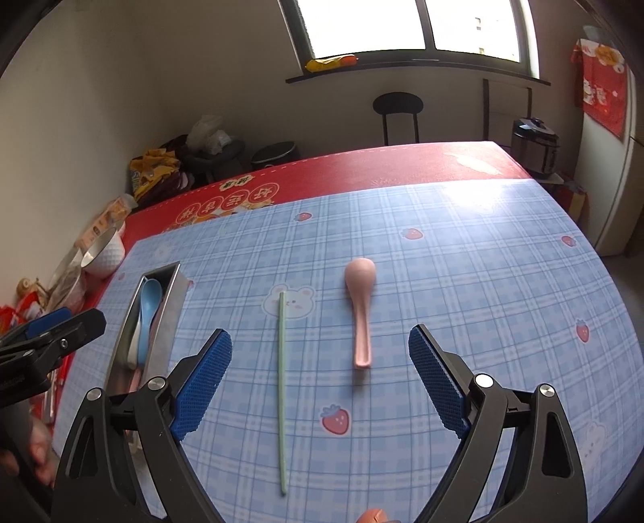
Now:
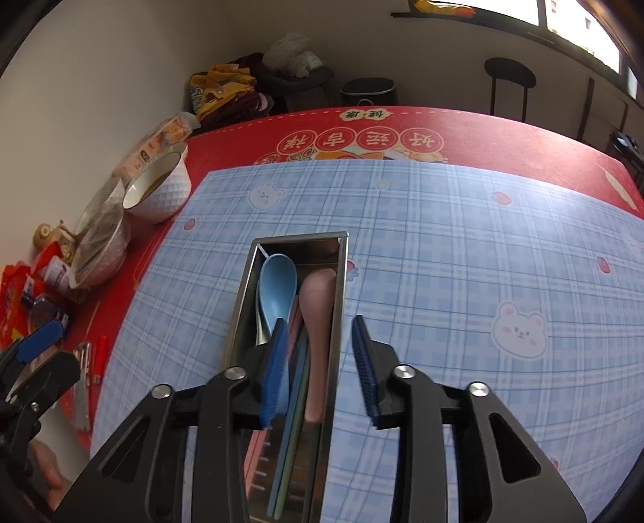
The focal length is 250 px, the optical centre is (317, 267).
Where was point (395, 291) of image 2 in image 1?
[209, 291]
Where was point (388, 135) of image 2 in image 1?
[242, 196]
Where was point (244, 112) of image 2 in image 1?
[169, 191]
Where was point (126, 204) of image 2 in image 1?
[82, 264]
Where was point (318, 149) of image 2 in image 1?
[197, 216]
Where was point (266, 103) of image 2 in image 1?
[186, 181]
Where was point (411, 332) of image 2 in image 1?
[212, 312]
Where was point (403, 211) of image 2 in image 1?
[228, 245]
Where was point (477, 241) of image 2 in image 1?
[268, 251]
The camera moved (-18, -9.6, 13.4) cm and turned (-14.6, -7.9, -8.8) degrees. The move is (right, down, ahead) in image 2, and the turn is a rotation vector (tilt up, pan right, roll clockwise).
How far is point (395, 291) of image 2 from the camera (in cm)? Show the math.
In image 1: (209, 291)
Lens distortion: too large to triangulate
Depth by eye ≈ 22.1 cm
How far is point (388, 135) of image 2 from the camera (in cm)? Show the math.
In image 1: (242, 196)
Lens distortion: too large to triangulate
Depth by eye ≈ 35.6 cm
